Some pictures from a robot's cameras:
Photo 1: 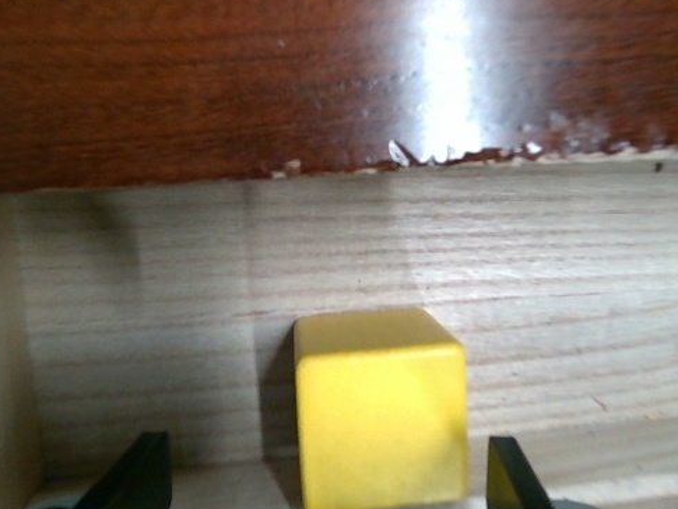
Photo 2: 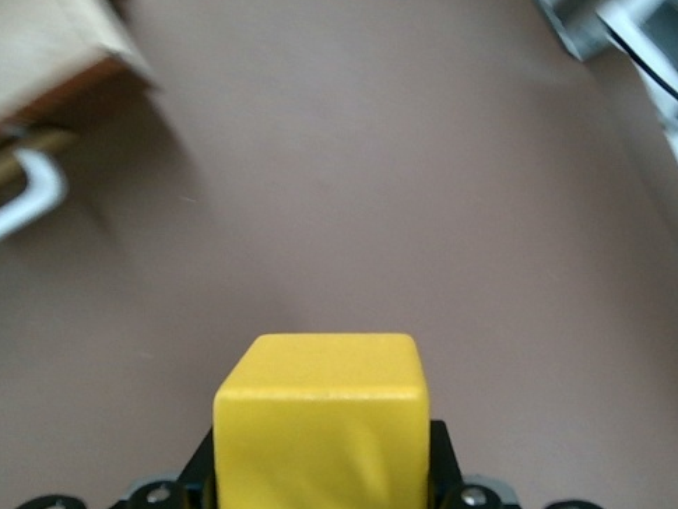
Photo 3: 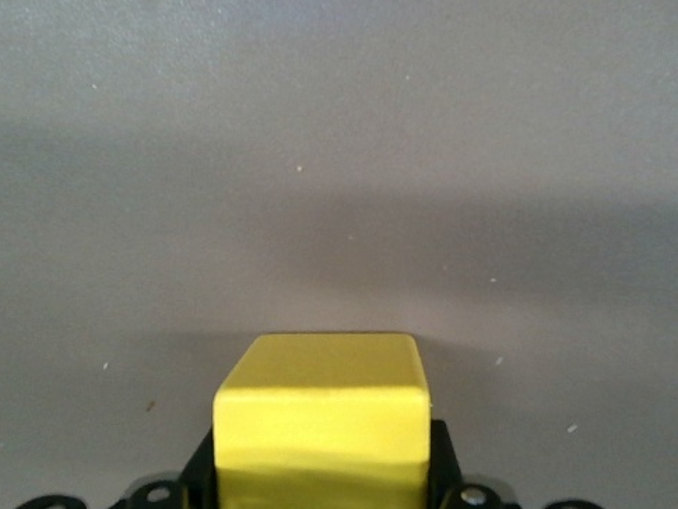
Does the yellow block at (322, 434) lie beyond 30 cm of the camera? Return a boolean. False
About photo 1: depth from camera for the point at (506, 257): The depth is 20.5 cm.
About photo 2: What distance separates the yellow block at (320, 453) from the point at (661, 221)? It's about 50.2 cm.
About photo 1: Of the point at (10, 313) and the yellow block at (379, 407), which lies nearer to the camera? I'd say the yellow block at (379, 407).
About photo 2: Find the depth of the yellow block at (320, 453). Somewhere near 13.1 cm.
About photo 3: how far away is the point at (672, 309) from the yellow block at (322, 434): I'd say 11.8 cm.
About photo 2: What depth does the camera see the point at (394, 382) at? I'd estimate 13.3 cm.
